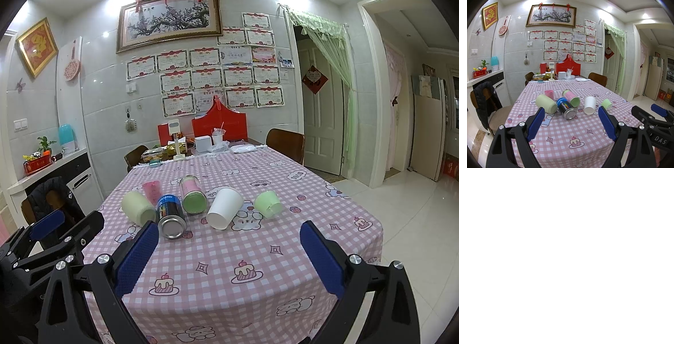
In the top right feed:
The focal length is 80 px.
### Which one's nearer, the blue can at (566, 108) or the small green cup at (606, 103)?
The blue can

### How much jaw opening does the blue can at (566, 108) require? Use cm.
5.8 cm

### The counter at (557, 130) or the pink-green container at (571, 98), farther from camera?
The pink-green container

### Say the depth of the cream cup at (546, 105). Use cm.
35.5 cm

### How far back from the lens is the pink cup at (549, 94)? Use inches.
18.6 in

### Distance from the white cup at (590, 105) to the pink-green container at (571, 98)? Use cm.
11.0 cm

